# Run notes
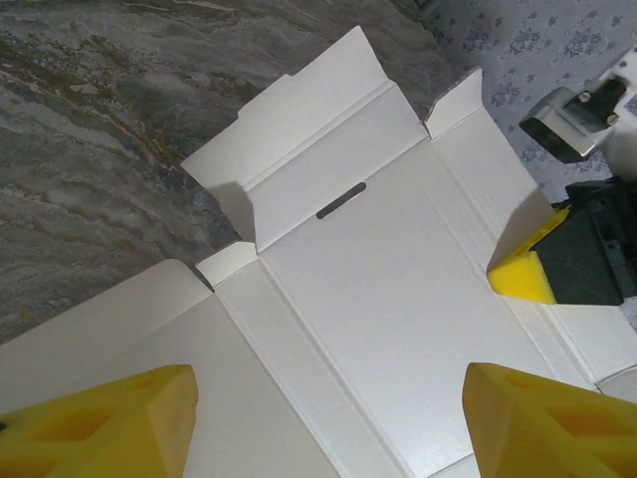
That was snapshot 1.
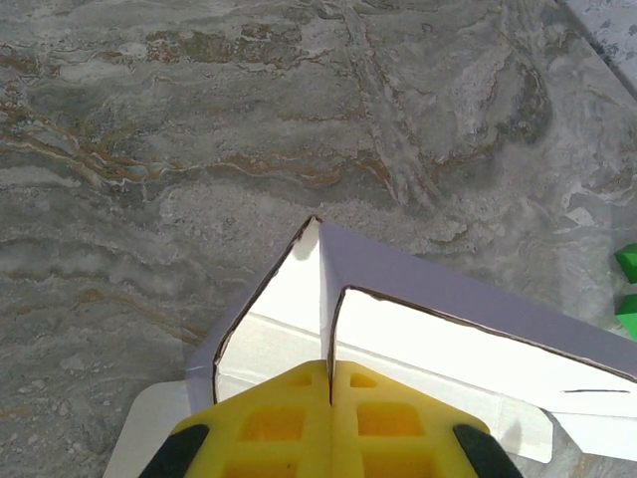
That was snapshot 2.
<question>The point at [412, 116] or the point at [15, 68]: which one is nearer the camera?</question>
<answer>The point at [15, 68]</answer>
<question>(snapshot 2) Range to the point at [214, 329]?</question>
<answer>22.2 centimeters</answer>
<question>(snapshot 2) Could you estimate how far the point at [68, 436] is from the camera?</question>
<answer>18.4 centimeters</answer>
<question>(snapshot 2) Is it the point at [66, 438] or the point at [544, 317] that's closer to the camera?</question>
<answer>The point at [544, 317]</answer>
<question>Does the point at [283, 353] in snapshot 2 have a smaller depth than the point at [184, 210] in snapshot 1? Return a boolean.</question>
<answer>True</answer>
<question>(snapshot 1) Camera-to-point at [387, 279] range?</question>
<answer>26.1 centimeters</answer>
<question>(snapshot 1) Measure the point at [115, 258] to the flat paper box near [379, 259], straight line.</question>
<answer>16.5 centimeters</answer>
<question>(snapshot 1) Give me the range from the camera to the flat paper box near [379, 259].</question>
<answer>26.1 centimeters</answer>
